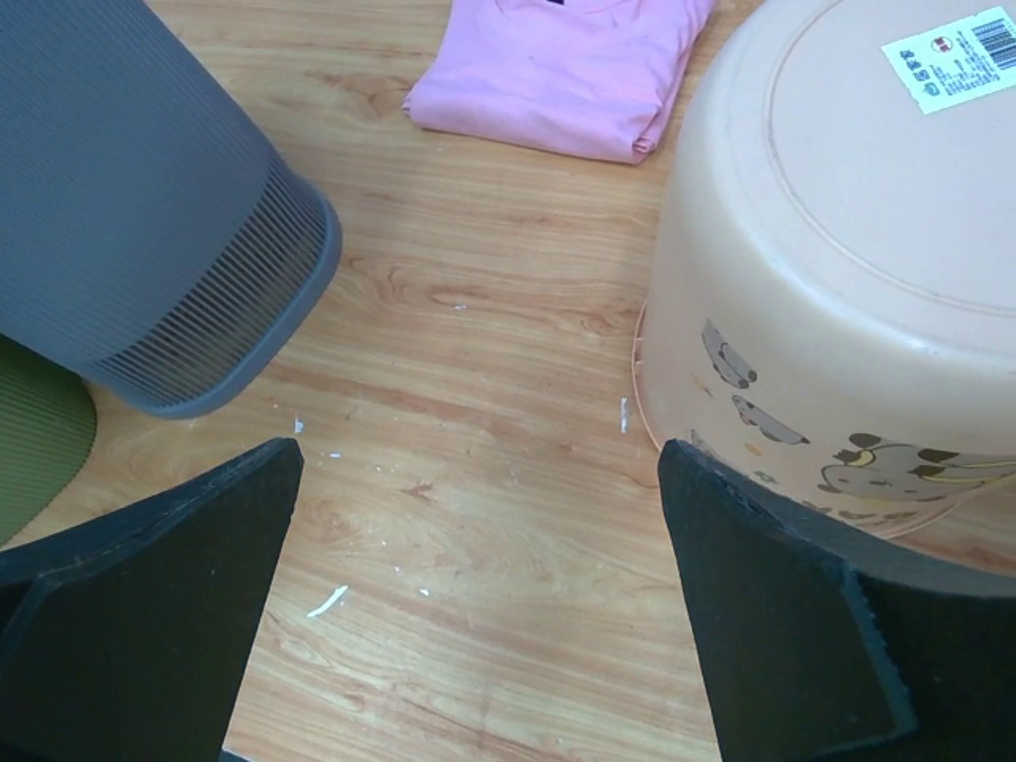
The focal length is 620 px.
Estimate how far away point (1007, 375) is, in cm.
17.9
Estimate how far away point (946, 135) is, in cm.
20.4
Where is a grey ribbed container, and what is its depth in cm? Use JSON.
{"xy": [167, 253], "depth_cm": 40.0}
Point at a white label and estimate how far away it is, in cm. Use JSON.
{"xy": [961, 62], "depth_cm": 21.3}
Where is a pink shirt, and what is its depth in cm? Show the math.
Pixel: (577, 78)
Opposite edges: (419, 81), (680, 81)
Size in pixels = 680 − 419 = 261 px
Physical size ≈ 23.0 cm
Depth = focal length × physical size ÷ size in pixels = 620 × 23.0 ÷ 261 = 54.6 cm
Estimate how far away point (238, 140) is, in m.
0.418
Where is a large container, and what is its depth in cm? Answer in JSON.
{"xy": [827, 340], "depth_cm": 19.6}
